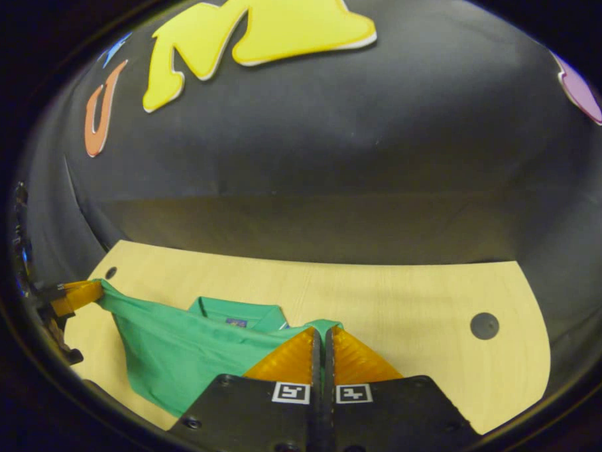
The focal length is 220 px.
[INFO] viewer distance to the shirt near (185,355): 8 inches.
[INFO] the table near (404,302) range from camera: 10 inches.
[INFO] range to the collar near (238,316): 11 inches.
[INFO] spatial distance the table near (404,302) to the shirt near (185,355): 13 inches.
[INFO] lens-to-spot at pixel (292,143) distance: 8 inches.
